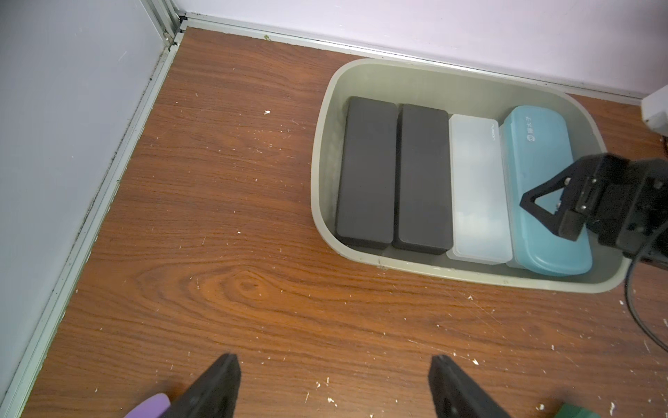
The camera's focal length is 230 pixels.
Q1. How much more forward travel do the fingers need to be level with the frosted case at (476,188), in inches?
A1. 8.8 inches

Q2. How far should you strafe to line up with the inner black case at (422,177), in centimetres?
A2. 11.5 centimetres right

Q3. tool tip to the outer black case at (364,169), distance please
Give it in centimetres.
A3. 23.3 centimetres

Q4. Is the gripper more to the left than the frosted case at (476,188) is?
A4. yes

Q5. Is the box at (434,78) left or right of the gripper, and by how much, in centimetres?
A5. 13.8 centimetres right

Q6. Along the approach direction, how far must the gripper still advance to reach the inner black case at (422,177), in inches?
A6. 9.0 inches

